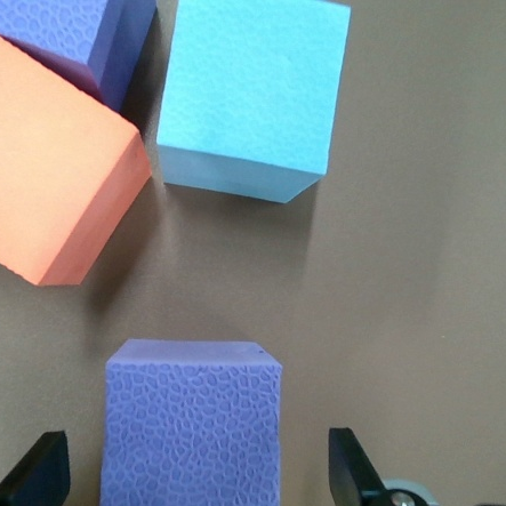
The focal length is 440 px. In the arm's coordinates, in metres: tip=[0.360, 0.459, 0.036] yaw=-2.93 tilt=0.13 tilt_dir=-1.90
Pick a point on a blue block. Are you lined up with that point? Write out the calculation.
Blue block: pixel (191, 474)
Where the gripper would land: (198, 436)
Offset right in the image ≈ -0.002 m
Offset up in the image ≈ -0.005 m
Image right, in the arm's axes = (cos(yaw), sin(yaw)) = (cos(-2.93), sin(-2.93)) = (-0.978, -0.210)
Image up, in the arm's axes = (-sin(yaw), cos(yaw)) = (0.210, -0.978)
Move = offset right × image right + offset up × image up = -0.002 × (-0.978, -0.210) + (-0.005) × (0.210, -0.978) = (0.001, 0.005) m
Goal = tip + move = (0.360, 0.459) + (0.001, 0.005) = (0.361, 0.464) m
Length of the move = √(0.001² + 0.005²) = 0.005 m
Lined up (within 0.02 m)? 0.005 < 0.02, so yes
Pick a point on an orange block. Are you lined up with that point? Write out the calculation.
Orange block: pixel (15, 160)
Where the gripper would land: (198, 436)
Offset right in the image ≈ -0.058 m
Offset up in the image ≈ 0.098 m
Image right, in the arm's axes = (cos(yaw), sin(yaw)) = (cos(-2.93), sin(-2.93)) = (-0.978, -0.210)
Image up, in the arm's axes = (-sin(yaw), cos(yaw)) = (0.210, -0.978)
Move = offset right × image right + offset up × image up = -0.058 × (-0.978, -0.210) + 0.098 × (0.210, -0.978) = (0.077, -0.084) m
Goal = tip + move = (0.360, 0.459) + (0.077, -0.084) = (0.437, 0.375) m
Length of the move = √(0.077² + (-0.084)²) = 0.114 m
Lined up (within 0.02 m)? 0.114 ≥ 0.02, so no
